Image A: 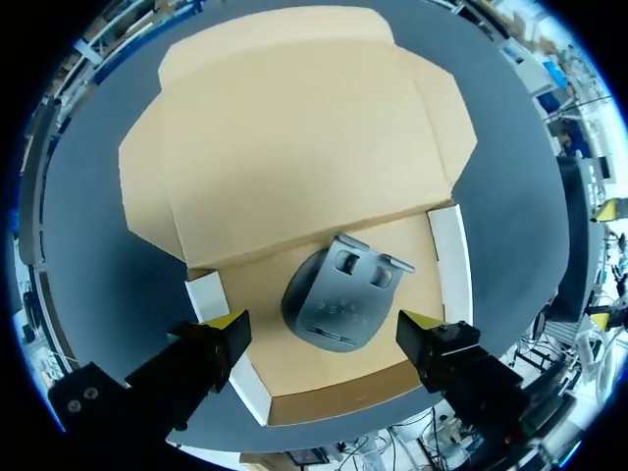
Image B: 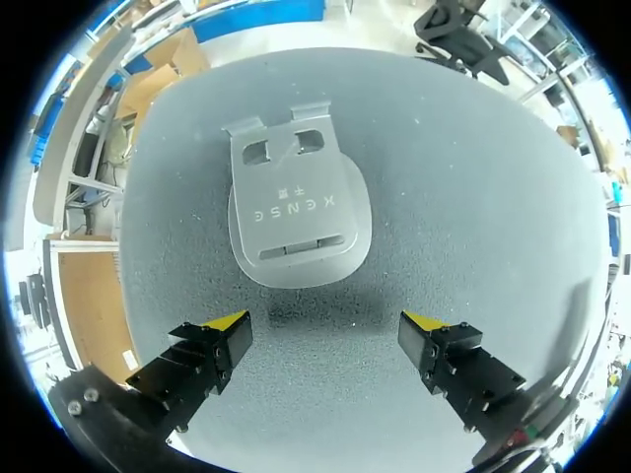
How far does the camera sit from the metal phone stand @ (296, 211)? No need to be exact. 100 mm.
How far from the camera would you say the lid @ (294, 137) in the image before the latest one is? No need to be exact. 112 mm.
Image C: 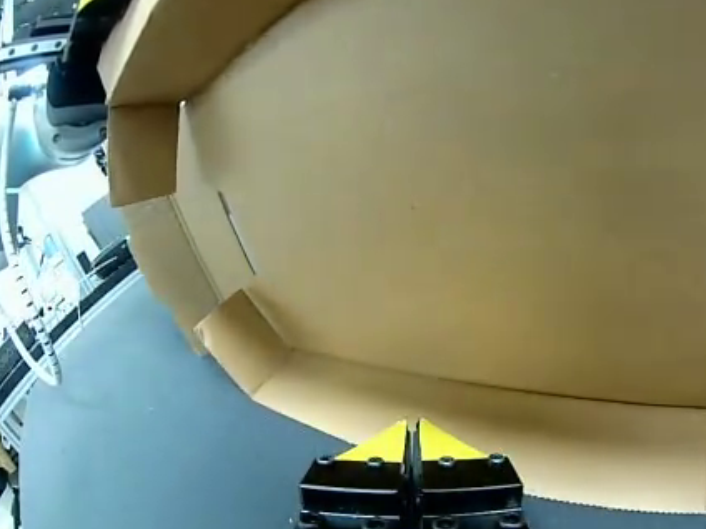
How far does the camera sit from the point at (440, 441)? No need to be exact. 88 mm.
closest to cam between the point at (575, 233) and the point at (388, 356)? The point at (575, 233).
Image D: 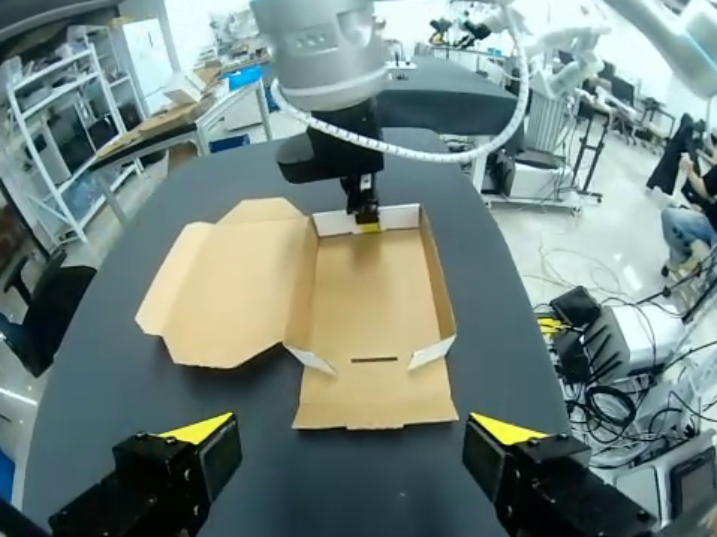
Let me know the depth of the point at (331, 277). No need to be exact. 380 mm.
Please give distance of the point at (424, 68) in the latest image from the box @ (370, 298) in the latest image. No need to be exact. 1563 mm.
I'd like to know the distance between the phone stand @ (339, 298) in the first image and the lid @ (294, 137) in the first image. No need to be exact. 112 mm.
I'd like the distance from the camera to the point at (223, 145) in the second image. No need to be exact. 120 mm.
